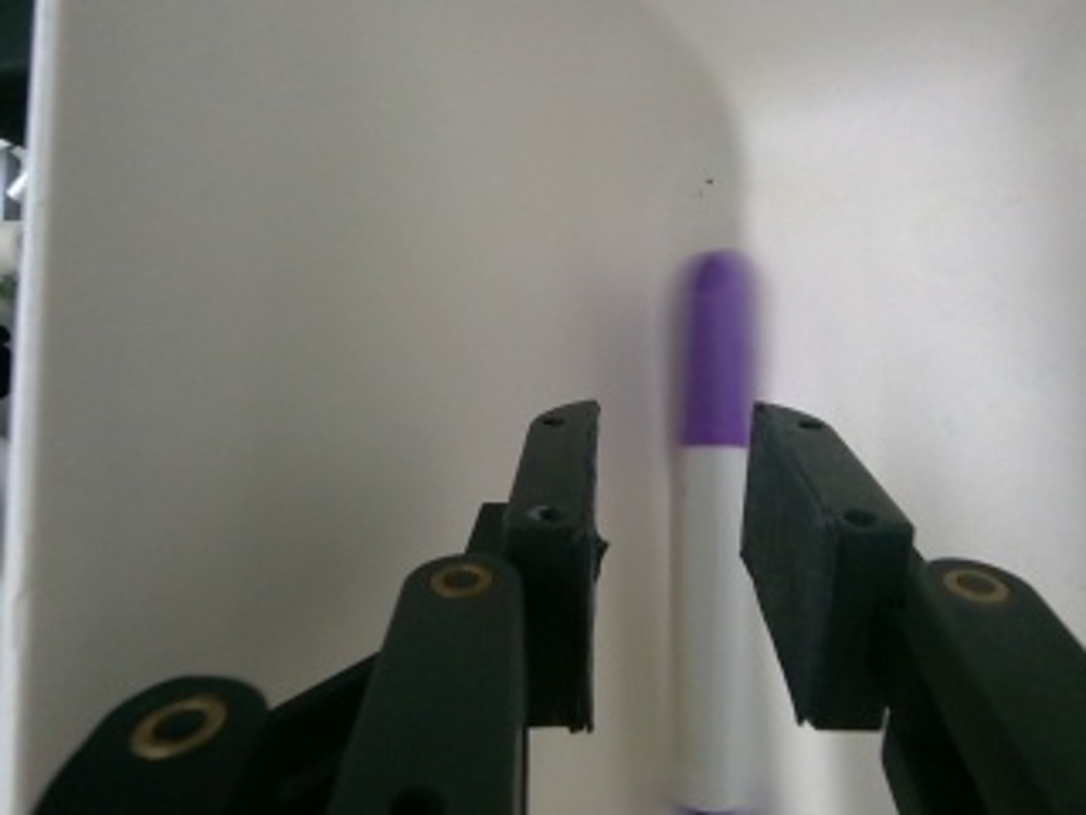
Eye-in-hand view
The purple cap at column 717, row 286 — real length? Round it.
5 centimeters

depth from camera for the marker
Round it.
17 centimeters

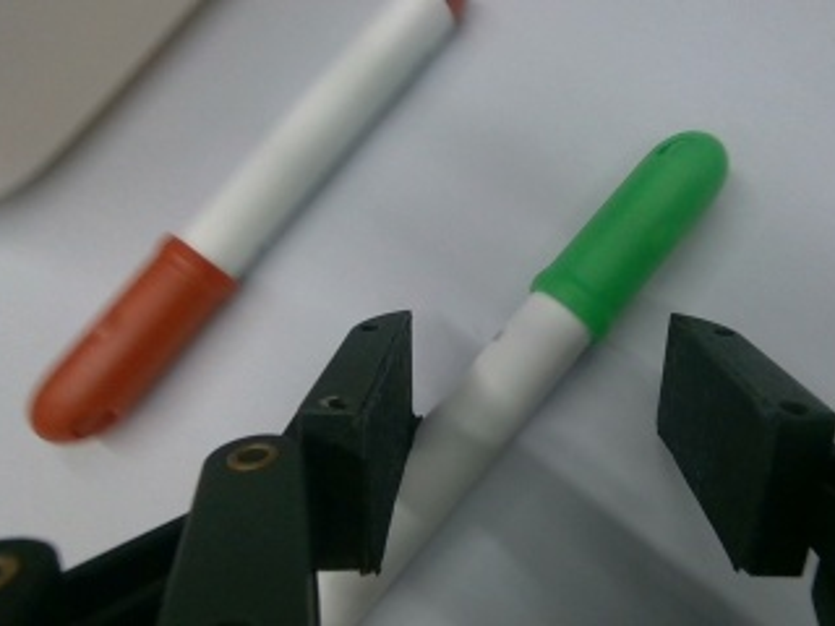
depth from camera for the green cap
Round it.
11 centimeters

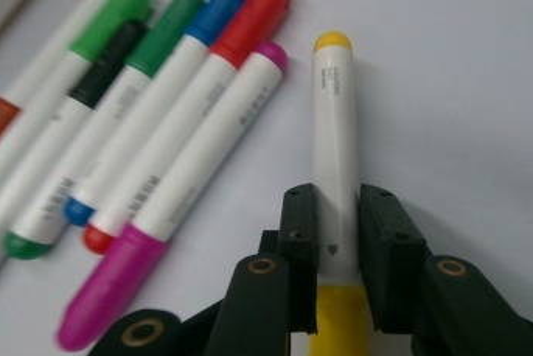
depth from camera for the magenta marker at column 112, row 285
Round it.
11 centimeters

